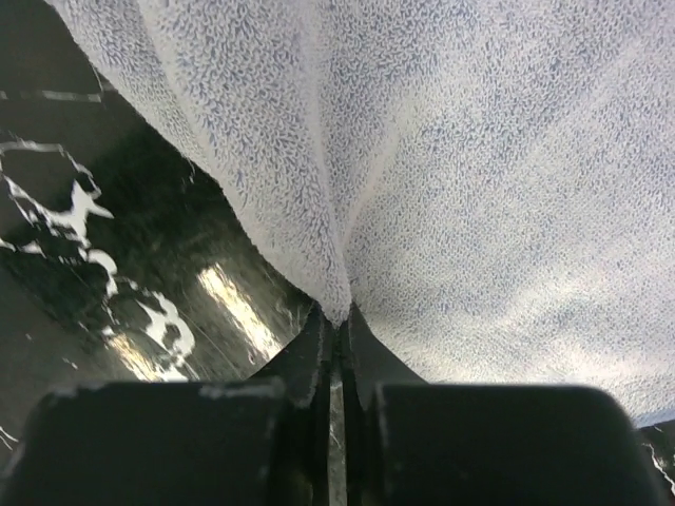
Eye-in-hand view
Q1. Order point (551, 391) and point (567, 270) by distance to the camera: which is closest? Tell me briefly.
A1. Point (551, 391), I think.

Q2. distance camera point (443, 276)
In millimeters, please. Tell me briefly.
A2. Looks like 142 mm.

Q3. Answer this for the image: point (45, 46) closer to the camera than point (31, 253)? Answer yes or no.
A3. yes

